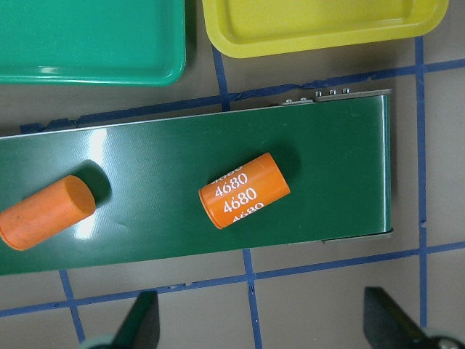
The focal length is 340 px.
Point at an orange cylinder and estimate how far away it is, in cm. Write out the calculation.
Pixel: (244, 191)
Edge pixels: (205, 212), (280, 171)
Apparent size = sqrt((280 - 205)^2 + (212 - 171)^2) = 85 px
True size ≈ 8.3 cm
Depth = focal length * true size / apparent size = 340 * 8.3 / 85 = 33.2 cm
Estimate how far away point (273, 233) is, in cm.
37.0
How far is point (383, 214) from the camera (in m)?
0.366
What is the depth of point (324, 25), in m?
0.387
